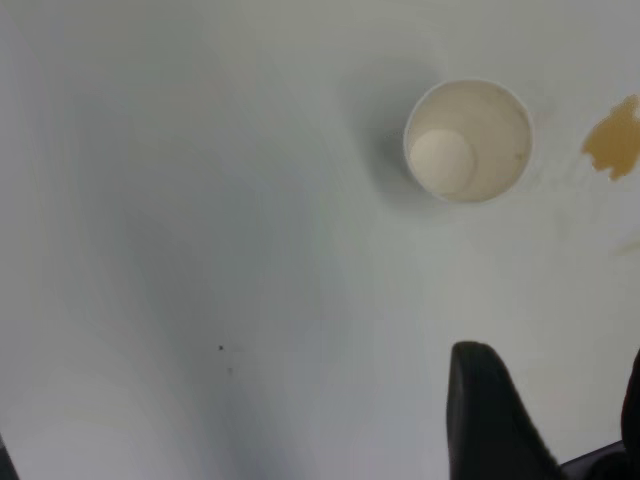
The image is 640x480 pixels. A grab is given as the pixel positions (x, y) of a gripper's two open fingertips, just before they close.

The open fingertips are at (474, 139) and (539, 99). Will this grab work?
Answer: Yes

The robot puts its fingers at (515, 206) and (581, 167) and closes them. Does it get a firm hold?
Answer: No

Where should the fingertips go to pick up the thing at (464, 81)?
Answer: [[473, 140], [527, 85]]

